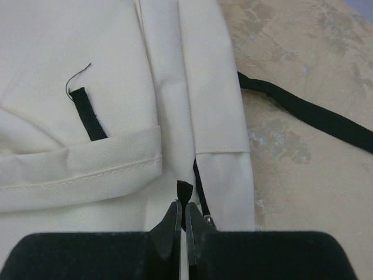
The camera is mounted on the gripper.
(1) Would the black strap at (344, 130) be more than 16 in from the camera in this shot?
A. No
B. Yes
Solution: A. No
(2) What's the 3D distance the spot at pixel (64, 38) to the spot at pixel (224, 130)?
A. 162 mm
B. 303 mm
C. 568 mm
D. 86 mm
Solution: A. 162 mm
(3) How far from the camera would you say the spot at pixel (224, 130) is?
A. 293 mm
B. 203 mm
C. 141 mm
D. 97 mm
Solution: B. 203 mm
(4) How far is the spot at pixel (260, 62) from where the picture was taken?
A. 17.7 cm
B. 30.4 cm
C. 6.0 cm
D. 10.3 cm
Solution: B. 30.4 cm
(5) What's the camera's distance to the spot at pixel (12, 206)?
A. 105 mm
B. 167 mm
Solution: B. 167 mm
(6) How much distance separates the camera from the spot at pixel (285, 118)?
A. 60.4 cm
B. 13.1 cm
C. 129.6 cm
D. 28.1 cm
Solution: D. 28.1 cm
